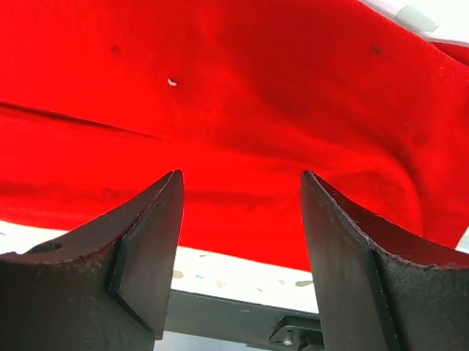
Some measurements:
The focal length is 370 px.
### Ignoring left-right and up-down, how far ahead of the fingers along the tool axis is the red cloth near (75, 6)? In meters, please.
0.045m ahead.

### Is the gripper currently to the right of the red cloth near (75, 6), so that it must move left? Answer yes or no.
Yes.

